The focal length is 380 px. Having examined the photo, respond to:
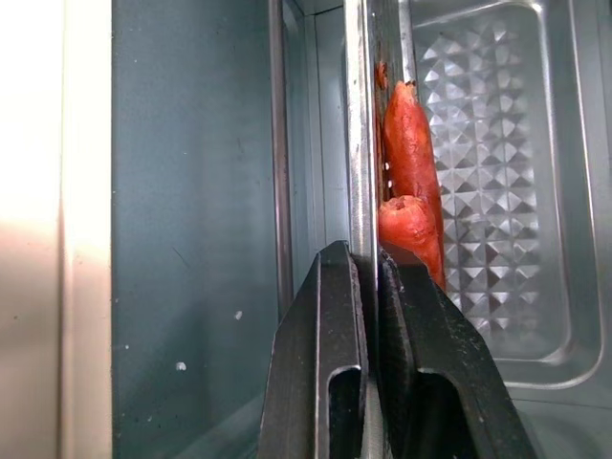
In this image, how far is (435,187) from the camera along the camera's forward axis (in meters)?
0.116

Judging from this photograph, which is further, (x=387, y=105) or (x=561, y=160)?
(x=561, y=160)

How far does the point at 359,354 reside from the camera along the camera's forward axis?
61 millimetres

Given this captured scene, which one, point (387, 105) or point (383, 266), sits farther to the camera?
point (387, 105)

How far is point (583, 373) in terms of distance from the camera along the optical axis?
0.664 feet

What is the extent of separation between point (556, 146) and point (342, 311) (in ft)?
0.699

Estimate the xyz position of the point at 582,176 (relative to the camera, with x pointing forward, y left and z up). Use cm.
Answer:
(20.2, -15.2, 2.9)

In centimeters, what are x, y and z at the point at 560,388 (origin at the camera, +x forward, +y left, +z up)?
(20.6, -14.2, -8.8)

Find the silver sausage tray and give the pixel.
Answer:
(478, 171)

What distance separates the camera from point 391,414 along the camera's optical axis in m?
0.069

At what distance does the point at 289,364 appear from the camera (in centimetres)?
6.1

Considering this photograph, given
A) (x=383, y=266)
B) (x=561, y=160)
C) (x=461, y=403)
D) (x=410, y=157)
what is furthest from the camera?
(x=561, y=160)

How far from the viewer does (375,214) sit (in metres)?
0.086

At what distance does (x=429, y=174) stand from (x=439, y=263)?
30 mm

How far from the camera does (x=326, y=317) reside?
0.218ft

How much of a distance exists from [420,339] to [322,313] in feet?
0.055

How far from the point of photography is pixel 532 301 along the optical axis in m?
0.220
